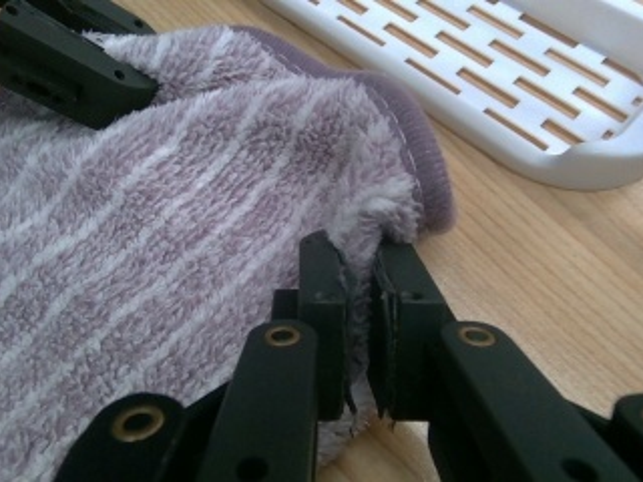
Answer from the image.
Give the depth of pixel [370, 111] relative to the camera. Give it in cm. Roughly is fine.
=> 10 cm
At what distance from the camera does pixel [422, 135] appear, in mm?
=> 95 mm
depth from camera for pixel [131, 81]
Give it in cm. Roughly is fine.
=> 12 cm
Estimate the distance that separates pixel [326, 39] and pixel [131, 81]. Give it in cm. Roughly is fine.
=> 7 cm
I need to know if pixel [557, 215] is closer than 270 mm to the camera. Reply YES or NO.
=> YES
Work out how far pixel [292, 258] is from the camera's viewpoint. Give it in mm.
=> 96 mm
